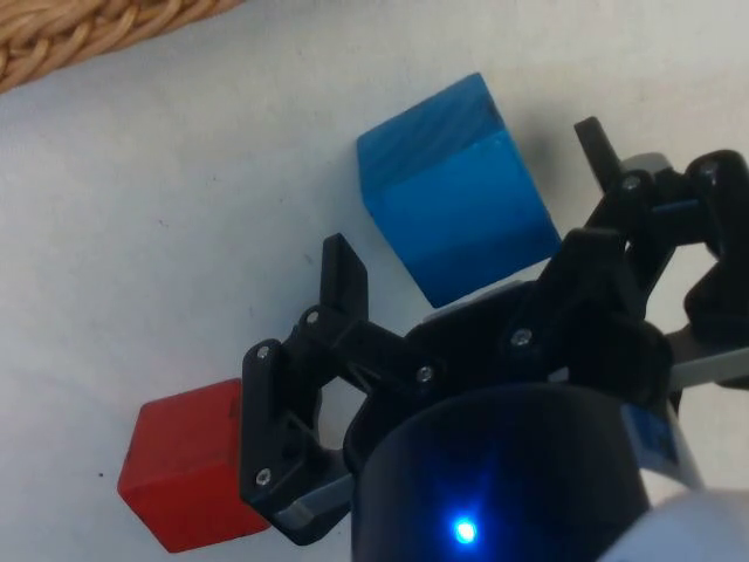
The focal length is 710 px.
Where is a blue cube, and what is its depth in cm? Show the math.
Location: (448, 190)
Opposite edges: (380, 228), (520, 160)
Size in the image = sqrt((520 - 380)^2 + (228 - 160)^2) = 156 px
Real size ≈ 4.6 cm
Distance = focal length * real size / size in the image = 710 * 4.6 / 156 = 20.9 cm
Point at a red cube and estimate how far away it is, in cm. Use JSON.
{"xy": [178, 482], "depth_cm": 28.8}
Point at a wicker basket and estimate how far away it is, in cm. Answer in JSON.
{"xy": [48, 35], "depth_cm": 16.9}
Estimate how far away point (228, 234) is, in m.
0.278
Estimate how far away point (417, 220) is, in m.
0.216
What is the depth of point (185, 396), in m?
0.324
